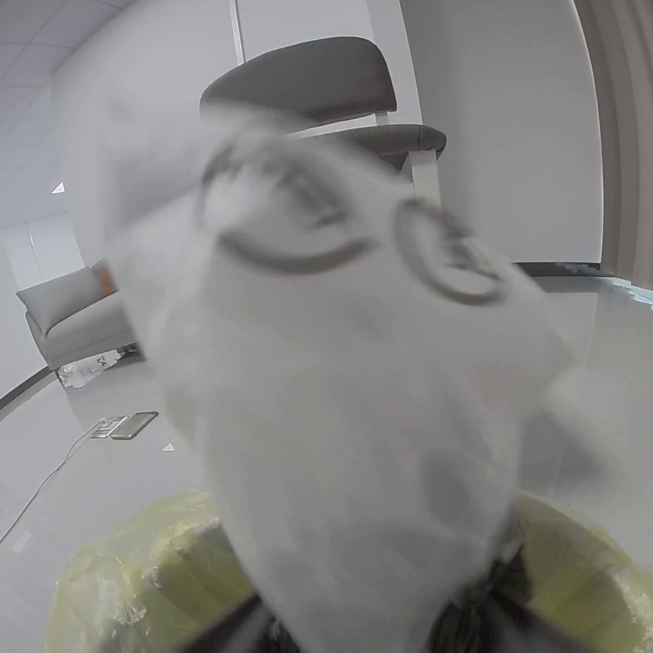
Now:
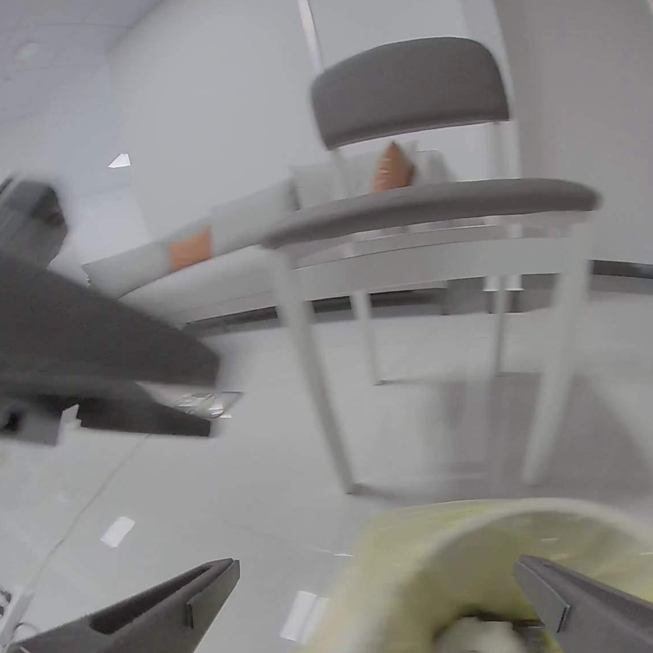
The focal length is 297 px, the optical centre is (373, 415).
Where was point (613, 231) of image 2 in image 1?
[537, 233]
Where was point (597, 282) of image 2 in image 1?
[523, 282]
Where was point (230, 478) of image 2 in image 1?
[130, 498]
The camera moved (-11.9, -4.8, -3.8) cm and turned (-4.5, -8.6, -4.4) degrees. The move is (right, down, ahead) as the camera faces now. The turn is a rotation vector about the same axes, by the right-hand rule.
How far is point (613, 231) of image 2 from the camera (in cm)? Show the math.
In image 1: (537, 233)
Lens distortion: too large to triangulate
Depth by eye: about 123.7 cm
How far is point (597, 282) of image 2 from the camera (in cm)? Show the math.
In image 1: (523, 282)
Lens distortion: too large to triangulate
Depth by eye: about 132.5 cm
